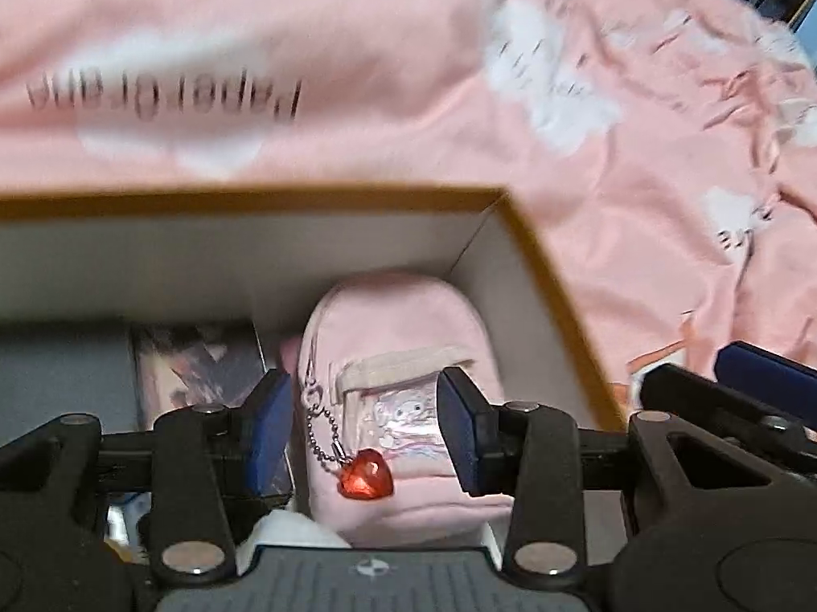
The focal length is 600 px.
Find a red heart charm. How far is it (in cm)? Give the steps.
Position in the image: (367, 477)
Edges: (339, 475), (392, 475)
Size in pixels = 392 - 339 = 53 px
True size ~ 2.0 cm
Distance from the camera = focal length * true size / size in pixels = 600 * 2.0 / 53 = 22.6 cm
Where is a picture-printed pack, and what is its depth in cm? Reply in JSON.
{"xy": [201, 355], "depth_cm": 26.5}
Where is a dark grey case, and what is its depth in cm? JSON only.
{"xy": [48, 371], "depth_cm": 22.5}
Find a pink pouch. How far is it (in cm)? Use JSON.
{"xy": [402, 339], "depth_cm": 26.3}
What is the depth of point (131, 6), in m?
0.36
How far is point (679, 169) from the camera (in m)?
0.50
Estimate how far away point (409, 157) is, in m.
0.39
